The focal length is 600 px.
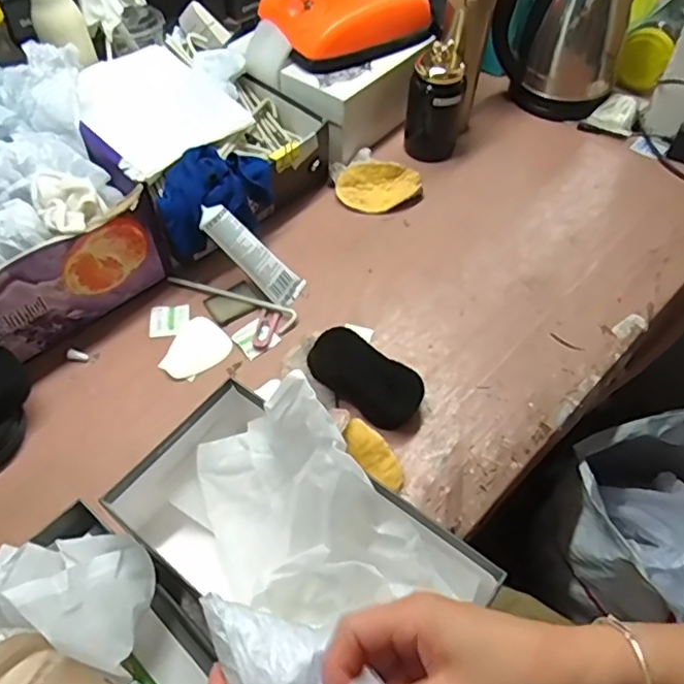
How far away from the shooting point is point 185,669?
0.50 m

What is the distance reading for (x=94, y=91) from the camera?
0.86 meters

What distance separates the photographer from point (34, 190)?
0.63 m

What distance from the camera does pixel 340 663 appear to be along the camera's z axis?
0.31 metres

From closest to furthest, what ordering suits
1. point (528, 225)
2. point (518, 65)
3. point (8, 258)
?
1. point (8, 258)
2. point (528, 225)
3. point (518, 65)

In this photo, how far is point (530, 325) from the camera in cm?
71.4

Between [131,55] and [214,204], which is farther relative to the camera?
[131,55]

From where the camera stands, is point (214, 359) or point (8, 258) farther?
point (214, 359)

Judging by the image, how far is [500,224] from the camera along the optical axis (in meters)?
0.81

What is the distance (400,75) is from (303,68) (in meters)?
0.14

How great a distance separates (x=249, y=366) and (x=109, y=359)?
0.518 ft

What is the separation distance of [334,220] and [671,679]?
0.64 meters

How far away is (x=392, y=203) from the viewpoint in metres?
0.82

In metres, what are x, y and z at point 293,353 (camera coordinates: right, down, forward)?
(-0.054, 0.013, 0.668)

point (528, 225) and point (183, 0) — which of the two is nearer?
point (528, 225)

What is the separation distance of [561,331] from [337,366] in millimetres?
283

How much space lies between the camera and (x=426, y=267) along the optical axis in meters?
0.77

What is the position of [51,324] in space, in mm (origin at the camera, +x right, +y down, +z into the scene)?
(-324, -19, 662)

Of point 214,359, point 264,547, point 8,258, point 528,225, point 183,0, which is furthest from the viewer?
point 183,0

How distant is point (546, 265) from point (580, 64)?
15.20 inches

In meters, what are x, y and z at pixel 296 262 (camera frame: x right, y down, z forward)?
(-0.058, -0.102, 0.762)

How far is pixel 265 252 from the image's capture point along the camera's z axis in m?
0.71

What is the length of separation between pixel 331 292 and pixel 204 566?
0.35 m
